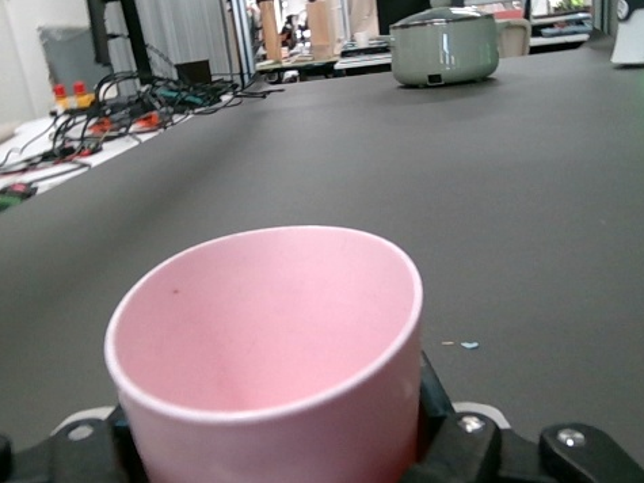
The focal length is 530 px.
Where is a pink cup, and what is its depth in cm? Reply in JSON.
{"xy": [263, 352], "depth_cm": 15.2}
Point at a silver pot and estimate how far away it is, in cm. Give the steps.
Position in the image: (444, 44)
Edges: (392, 43), (496, 37)
Size in pixels = sqrt((496 - 392)^2 + (43 - 37)^2) = 104 px
True size ≈ 22.9 cm
Distance from the camera = focal length * true size / size in pixels = 530 * 22.9 / 104 = 116.7 cm
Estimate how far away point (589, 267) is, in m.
0.28
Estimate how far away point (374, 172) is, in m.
0.53
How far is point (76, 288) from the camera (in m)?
0.34
